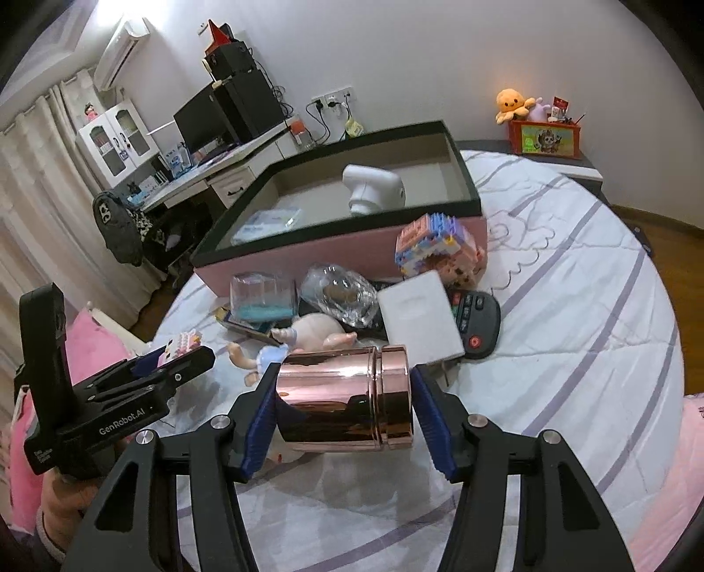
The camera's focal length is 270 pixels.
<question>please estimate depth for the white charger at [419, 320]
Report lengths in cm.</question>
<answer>14.2 cm, roughly.</answer>
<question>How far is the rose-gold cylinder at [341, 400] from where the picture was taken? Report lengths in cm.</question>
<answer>It's roughly 9.5 cm from the lens.</answer>
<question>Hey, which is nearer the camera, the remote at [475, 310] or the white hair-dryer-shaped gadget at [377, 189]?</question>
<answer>I'd say the remote.</answer>
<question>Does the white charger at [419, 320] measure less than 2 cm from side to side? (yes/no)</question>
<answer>no</answer>
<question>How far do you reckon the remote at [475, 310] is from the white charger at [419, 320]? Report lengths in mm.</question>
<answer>Close to 43 mm.</answer>
